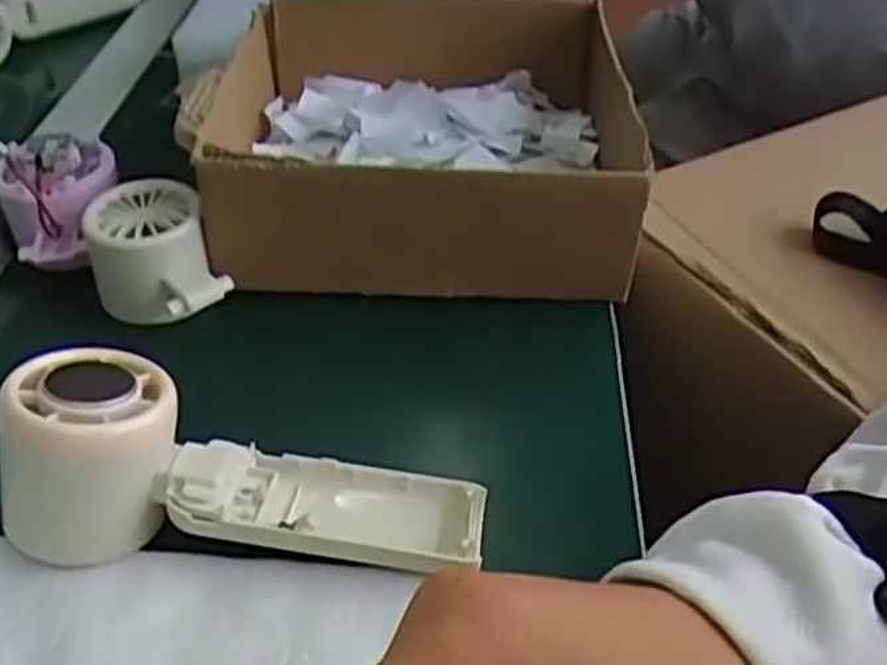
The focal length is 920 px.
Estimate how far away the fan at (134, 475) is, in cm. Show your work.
Endpoints: (0, 484), (486, 490)
Actual size ≈ 17.0 cm
Size in the image = sqrt((486 - 0)^2 + (490 - 484)^2) = 486 px
Distance = focal length * actual size / size in the image = 920 * 17.0 / 486 = 32.2 cm
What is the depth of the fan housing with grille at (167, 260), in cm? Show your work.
Endpoints: (122, 182), (179, 321)
Actual size ≈ 6.9 cm
Size in the image = sqrt((179 - 122)^2 + (321 - 182)^2) = 150 px
Distance = focal length * actual size / size in the image = 920 * 6.9 / 150 = 42.3 cm
